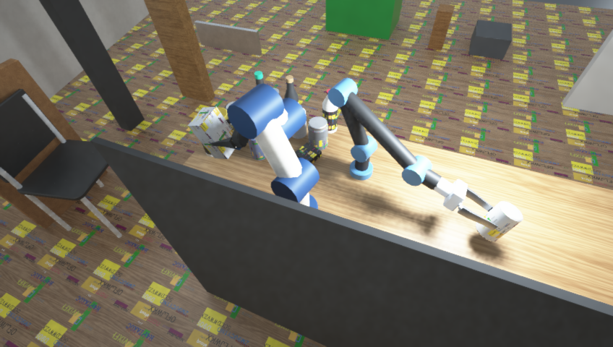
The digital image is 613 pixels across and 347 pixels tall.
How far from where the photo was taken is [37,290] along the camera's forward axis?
72.35 inches

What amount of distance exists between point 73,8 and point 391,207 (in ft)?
8.012

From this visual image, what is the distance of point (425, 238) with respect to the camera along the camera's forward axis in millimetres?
1013

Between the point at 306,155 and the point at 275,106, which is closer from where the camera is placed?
the point at 275,106

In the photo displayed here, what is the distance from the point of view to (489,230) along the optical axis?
0.917 metres

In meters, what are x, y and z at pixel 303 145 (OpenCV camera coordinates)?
(-0.013, -0.115, 1.280)

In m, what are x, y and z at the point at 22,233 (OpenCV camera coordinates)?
(-1.937, 0.411, 2.105)

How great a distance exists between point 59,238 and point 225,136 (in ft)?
5.865

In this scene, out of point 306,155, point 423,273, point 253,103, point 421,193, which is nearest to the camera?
point 423,273

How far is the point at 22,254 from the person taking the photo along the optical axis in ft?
6.573

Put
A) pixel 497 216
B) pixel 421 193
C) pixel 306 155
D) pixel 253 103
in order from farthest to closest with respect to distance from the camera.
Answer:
pixel 306 155, pixel 421 193, pixel 497 216, pixel 253 103

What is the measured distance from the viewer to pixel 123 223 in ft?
6.986

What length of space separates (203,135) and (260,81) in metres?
0.312

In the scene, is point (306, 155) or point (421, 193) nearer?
point (421, 193)

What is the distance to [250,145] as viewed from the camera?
1.217 m

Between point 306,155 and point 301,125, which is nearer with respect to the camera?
point 301,125

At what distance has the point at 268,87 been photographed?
826mm

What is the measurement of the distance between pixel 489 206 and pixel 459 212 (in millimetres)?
127

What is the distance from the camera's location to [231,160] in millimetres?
1283

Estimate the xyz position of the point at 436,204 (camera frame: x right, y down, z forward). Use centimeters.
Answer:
(46.1, 10.9, 109.9)

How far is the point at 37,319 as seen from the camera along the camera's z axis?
1.731 metres

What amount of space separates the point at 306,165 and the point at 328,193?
0.783 feet

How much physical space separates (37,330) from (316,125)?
6.230 ft
